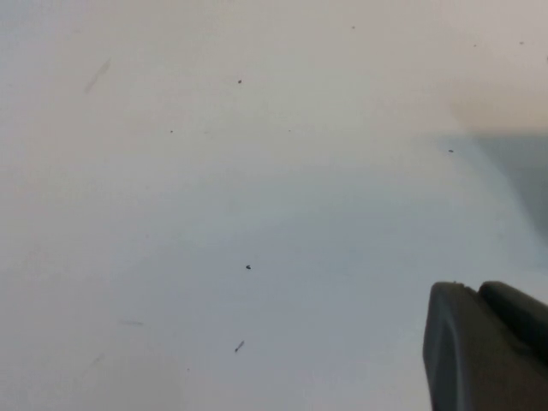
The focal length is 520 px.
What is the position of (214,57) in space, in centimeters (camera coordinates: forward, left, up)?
(48.2, 5.2, 14.4)

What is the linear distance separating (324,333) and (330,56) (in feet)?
0.954

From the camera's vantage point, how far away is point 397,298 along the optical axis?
0.877ft

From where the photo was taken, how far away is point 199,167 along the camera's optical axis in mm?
363

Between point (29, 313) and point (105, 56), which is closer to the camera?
point (29, 313)

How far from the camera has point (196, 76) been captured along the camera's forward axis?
1.505 feet

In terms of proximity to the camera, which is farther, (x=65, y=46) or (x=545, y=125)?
(x=65, y=46)

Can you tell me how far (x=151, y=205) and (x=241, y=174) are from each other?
0.207 ft

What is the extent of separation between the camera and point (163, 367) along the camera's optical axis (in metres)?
0.251

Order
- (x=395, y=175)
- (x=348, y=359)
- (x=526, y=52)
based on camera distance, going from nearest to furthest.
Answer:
(x=348, y=359) < (x=395, y=175) < (x=526, y=52)

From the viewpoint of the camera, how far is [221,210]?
1.079 ft

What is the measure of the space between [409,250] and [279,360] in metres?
0.099

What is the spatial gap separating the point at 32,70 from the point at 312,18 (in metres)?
0.277

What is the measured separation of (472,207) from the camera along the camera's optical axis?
31.0 cm

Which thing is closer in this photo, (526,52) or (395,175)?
(395,175)

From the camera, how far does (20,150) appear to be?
0.398 metres

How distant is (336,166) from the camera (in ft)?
1.150

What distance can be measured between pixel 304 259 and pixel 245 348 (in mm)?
64

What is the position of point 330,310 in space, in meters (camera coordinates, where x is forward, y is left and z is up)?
(0.265, -0.031, -0.050)

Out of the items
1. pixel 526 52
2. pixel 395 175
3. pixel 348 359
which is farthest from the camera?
pixel 526 52

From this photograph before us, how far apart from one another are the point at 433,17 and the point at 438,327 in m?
0.464

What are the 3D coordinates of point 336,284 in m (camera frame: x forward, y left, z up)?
(0.277, -0.036, -0.039)

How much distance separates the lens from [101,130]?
1.340ft
